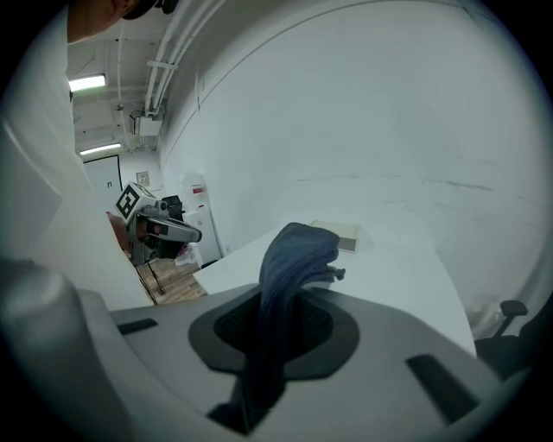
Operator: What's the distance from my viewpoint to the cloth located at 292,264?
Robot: That's 3.6 inches.
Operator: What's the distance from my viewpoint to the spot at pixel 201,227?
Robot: That's 55.1 inches.
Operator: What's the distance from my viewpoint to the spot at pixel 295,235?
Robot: That's 4.5 inches.
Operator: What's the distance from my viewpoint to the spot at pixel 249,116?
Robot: That's 31.6 inches.
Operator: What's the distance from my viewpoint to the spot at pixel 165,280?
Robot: That's 51.7 inches.
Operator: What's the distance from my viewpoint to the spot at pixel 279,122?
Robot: That's 27.3 inches.
